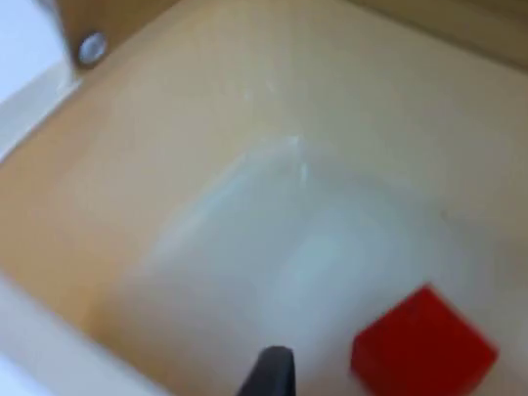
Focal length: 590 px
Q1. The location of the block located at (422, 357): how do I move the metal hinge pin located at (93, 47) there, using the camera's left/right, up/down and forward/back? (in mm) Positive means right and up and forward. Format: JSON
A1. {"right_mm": 149, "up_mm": -141, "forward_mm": 8}

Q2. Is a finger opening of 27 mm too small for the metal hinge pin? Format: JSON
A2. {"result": false}

